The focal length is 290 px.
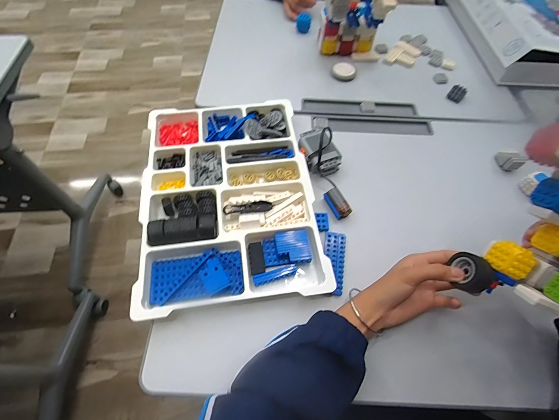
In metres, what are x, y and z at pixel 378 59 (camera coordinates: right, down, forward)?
(0.232, -0.351, 0.680)

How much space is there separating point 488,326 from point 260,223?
343mm

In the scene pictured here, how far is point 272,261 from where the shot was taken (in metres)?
0.426

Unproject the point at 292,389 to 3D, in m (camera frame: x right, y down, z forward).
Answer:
(0.013, 0.189, 0.303)

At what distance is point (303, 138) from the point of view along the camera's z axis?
51.9 cm

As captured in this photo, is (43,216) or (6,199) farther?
(43,216)

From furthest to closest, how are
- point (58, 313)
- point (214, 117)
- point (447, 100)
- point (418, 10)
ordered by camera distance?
point (58, 313)
point (418, 10)
point (447, 100)
point (214, 117)

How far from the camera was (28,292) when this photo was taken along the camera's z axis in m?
0.993

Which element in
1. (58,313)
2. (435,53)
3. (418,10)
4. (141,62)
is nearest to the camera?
(435,53)

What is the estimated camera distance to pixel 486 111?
0.612m

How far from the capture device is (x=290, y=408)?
29.2cm

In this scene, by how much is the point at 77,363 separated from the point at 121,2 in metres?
2.190

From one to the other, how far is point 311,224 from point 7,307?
1146 mm

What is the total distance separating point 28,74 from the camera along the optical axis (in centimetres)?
151.2

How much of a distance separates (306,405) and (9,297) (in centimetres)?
118.1

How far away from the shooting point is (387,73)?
67.3 cm

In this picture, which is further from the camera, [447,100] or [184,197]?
[447,100]

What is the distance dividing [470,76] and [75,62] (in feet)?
6.222

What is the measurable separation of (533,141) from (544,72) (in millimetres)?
464

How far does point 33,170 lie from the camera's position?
2.465ft

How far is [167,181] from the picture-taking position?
48.1cm

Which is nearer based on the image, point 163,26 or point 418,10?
point 418,10

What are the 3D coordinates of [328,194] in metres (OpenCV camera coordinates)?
(0.080, -0.026, 0.478)
